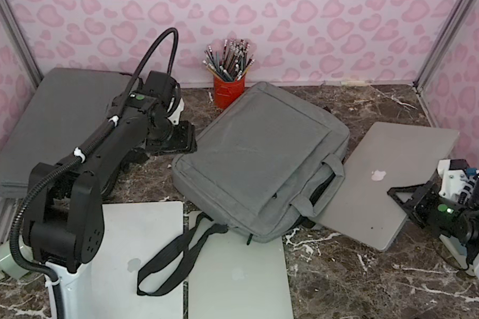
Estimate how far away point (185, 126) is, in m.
0.859
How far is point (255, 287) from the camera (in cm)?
85.1
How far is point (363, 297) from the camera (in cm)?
83.7
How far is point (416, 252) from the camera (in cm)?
89.5
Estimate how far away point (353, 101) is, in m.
1.186
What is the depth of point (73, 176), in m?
0.535
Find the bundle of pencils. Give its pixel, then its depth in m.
(230, 65), 1.113 m
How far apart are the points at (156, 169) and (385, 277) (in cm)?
59.4
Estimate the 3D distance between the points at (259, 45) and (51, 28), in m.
0.592
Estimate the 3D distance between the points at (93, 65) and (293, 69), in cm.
62.0
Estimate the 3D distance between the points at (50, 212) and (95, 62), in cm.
73.3
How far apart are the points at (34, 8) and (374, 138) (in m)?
0.947
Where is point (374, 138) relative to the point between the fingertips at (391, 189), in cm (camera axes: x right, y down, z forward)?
3.6, -9.6, 17.6
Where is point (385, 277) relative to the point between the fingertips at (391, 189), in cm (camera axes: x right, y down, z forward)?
1.0, 20.1, 5.0
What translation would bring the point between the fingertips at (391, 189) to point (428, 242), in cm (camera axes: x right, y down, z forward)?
12.8, 13.8, 9.4
